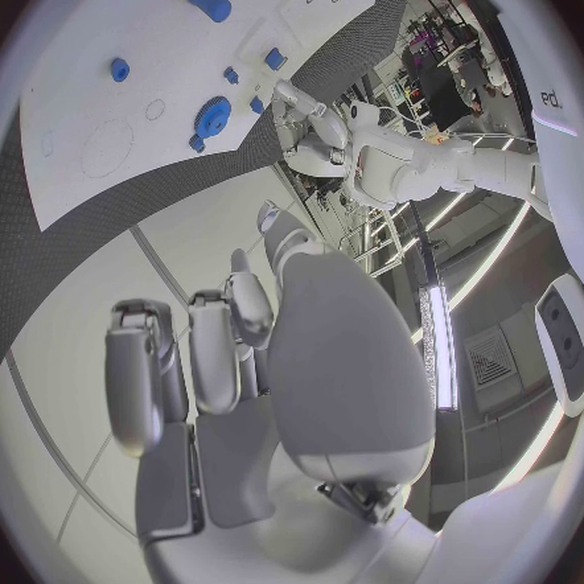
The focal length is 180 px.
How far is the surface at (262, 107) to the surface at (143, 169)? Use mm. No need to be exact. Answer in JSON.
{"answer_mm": 224}
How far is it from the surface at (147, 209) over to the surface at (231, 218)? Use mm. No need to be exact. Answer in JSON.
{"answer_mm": 891}
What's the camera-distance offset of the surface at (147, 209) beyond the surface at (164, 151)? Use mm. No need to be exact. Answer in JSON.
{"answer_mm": 78}
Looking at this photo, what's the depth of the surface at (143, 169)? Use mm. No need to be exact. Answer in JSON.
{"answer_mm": 182}
